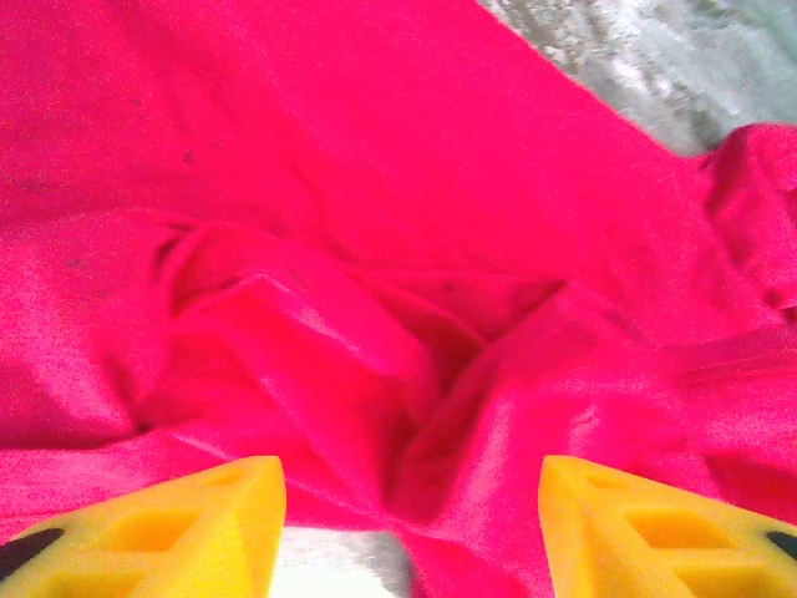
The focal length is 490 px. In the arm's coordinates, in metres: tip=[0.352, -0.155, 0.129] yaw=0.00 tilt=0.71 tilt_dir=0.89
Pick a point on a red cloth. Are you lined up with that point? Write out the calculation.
Red cloth: at (339, 237)
Where the gripper would land, going straight down: (287, 416)
Error right in the image: about 0.023 m
Error up in the image: about 0.070 m
Image right, in the arm's axes = (cos(yaw), sin(yaw)) = (cos(0.00), sin(0.00)) = (1.000, 0.000)
Image up, in the arm's axes = (-sin(yaw), cos(yaw)) = (0.000, 1.000)
Move = error right * image right + error up * image up = 0.023 * (1.000, 0.000) + 0.070 * (0.000, 1.000) = (0.023, 0.070) m
New position = tip + move = (0.352, -0.155) + (0.023, 0.070) = (0.375, -0.085) m
Length of the move = sqrt(0.023^2 + 0.070^2) = 0.074 m
Lined up (within 0.02 m)? 0.074 >= 0.02, so no
